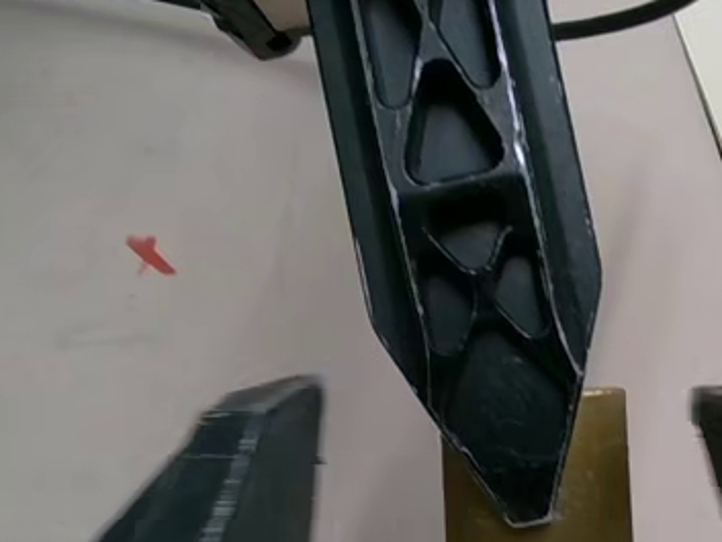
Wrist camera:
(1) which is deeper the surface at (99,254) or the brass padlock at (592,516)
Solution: The surface at (99,254)
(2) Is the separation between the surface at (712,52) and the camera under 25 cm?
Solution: No
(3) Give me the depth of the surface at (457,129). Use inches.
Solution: 4 in
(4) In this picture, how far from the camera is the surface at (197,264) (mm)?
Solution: 231 mm
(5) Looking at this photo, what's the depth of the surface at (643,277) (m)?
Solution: 0.27 m
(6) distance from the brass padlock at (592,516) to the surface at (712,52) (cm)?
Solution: 29 cm
